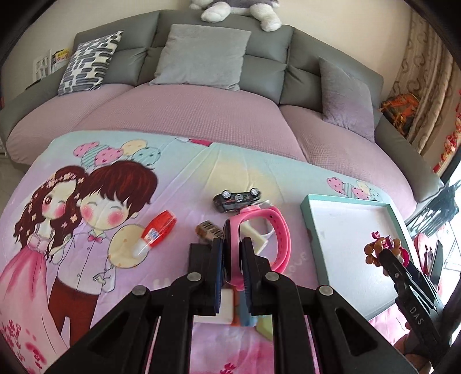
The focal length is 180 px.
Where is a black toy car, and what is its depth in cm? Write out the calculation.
Location: (228, 200)
Edge pixels: (213, 203), (260, 195)
Apparent span = sqrt((260 - 213)**2 + (203 - 195)**2) = 48 px
True span ~ 7.3 cm
Distance = focal length * true span / apparent span = 180 * 7.3 / 48 = 27.4 cm
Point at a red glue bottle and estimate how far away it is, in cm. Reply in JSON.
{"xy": [160, 226], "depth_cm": 21.4}
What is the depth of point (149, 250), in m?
0.207
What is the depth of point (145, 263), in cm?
19.6
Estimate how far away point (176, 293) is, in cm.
6.3
